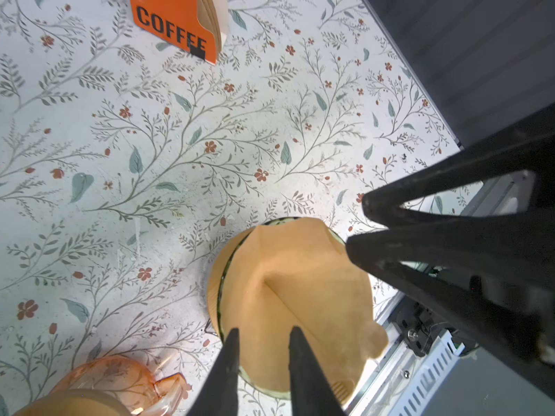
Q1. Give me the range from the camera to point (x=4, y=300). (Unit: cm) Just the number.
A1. 20.6

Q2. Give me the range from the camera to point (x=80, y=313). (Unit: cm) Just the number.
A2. 22.5

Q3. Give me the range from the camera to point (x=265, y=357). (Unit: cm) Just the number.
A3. 13.6

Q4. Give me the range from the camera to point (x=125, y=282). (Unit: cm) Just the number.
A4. 24.3

